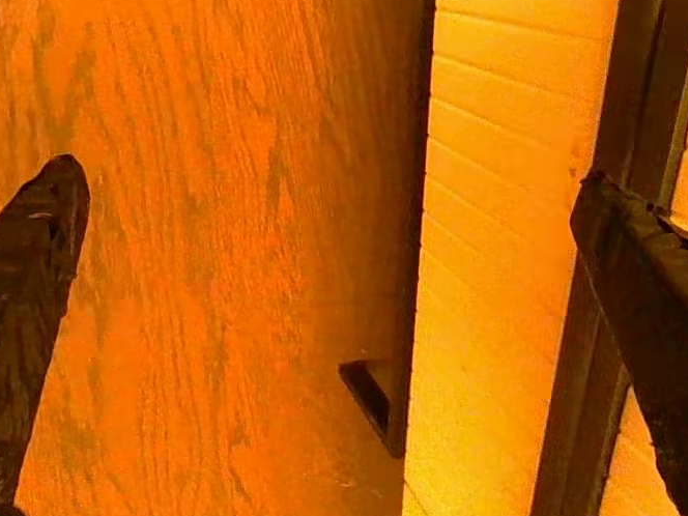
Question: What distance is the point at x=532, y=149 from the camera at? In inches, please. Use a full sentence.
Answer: The camera is separated from the point at x=532, y=149 by 10.6 inches.

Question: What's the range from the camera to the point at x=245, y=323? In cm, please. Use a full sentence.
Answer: The depth of the point at x=245, y=323 is 49.9 centimetres.

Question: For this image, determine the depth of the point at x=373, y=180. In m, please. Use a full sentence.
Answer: In camera coordinates, the point at x=373, y=180 has a depth of 0.488 metres.

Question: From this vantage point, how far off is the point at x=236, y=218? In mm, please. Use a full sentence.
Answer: The z-distance from the camera to the point at x=236, y=218 is 458 millimetres.

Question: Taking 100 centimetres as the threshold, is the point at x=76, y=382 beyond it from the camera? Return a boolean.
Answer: False

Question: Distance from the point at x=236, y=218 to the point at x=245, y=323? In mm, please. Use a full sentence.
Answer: The 3D distance between the point at x=245, y=323 and the point at x=236, y=218 comes to 87 millimetres.

